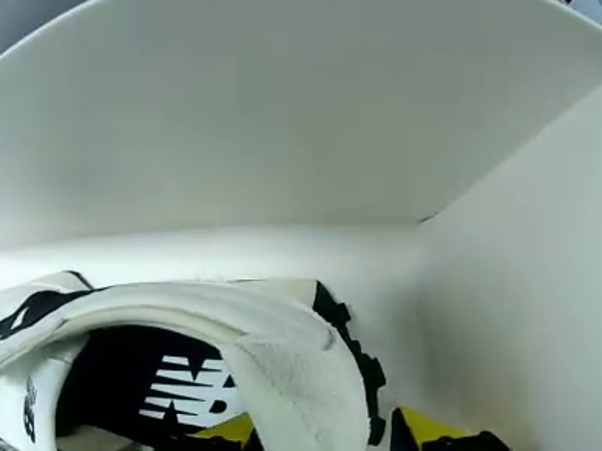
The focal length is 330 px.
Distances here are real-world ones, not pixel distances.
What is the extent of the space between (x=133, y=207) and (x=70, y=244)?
93mm

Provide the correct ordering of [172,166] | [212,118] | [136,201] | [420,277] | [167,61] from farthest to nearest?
[420,277] → [136,201] → [172,166] → [212,118] → [167,61]

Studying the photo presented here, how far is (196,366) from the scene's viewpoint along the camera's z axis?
4.54 inches

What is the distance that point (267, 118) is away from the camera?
7.3 centimetres

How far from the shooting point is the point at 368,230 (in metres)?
0.165

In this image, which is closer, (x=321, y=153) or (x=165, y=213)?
(x=321, y=153)

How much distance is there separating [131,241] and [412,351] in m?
0.169

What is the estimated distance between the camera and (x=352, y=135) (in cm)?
8.0

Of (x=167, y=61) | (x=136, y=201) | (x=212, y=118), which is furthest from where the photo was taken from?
(x=136, y=201)

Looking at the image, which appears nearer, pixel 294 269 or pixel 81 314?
pixel 81 314

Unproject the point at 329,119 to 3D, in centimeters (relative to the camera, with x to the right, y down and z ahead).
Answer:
(0.6, -2.5, 7.4)

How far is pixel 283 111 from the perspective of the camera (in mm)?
71

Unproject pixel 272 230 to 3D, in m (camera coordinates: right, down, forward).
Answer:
(-0.015, 0.003, 0.169)

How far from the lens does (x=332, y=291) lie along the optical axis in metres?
0.160

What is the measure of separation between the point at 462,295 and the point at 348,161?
71 mm

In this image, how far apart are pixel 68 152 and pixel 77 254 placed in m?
0.131

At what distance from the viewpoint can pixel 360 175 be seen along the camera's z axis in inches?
4.16

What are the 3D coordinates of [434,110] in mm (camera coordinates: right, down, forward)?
(29, -27, 66)

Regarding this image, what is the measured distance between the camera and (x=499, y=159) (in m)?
0.084

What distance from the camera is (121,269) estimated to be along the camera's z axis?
172mm

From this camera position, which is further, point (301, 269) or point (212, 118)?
point (301, 269)

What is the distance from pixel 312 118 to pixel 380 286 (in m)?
0.109

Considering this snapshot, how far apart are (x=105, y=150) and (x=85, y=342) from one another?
65 millimetres
